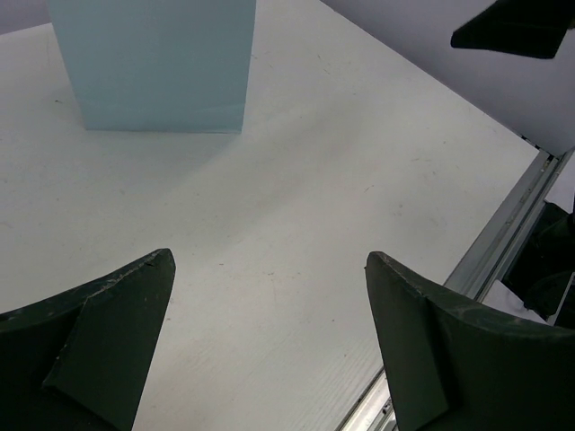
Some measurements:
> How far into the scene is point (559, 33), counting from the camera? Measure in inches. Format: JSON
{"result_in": 10.7}
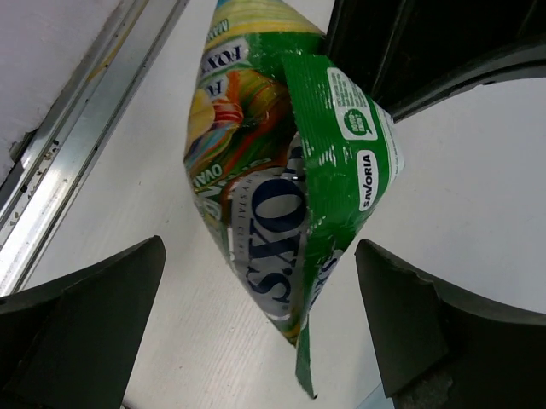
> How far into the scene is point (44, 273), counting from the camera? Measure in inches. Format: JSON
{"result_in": 9.5}
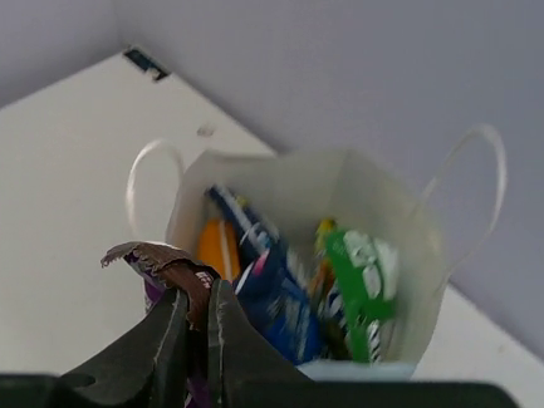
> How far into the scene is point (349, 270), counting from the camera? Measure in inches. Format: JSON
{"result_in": 14.7}
